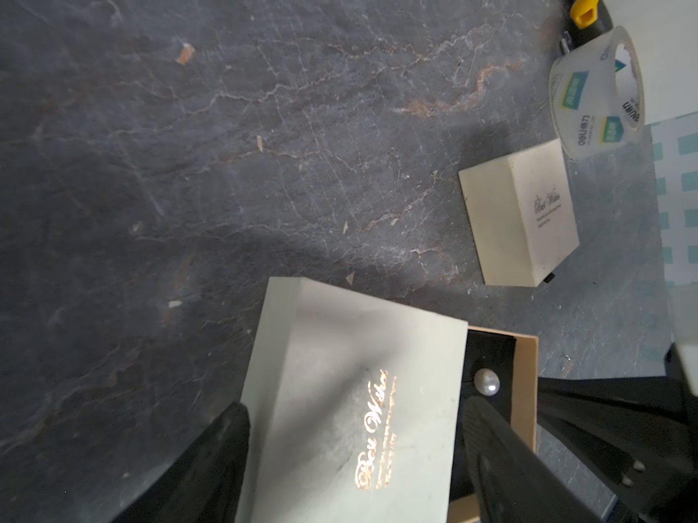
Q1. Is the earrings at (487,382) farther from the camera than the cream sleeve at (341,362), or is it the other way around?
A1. the earrings

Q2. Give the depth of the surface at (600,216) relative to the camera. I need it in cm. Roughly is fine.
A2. 35 centimetres

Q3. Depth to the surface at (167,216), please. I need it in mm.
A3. 109 millimetres

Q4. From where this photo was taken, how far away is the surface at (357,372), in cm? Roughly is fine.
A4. 11 centimetres

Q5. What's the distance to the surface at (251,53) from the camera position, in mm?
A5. 127 millimetres

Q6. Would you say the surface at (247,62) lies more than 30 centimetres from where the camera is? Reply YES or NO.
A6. NO

